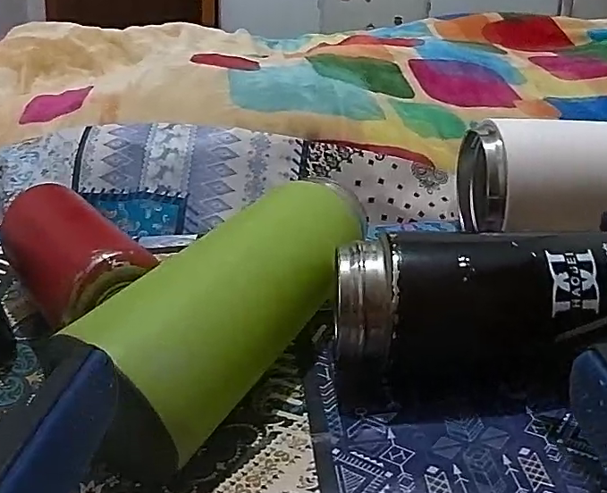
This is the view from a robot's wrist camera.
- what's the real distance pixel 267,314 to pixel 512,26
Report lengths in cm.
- About 102.1 centimetres, straight-line.
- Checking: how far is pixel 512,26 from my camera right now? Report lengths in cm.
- 100.4 centimetres.
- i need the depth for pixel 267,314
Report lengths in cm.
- About 21.4 centimetres from the camera.
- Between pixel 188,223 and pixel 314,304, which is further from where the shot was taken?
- Looks like pixel 188,223.
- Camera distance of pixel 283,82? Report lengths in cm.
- Its depth is about 61.6 centimetres.
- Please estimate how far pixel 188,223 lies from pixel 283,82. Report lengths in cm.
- Estimated: 22.2 centimetres.
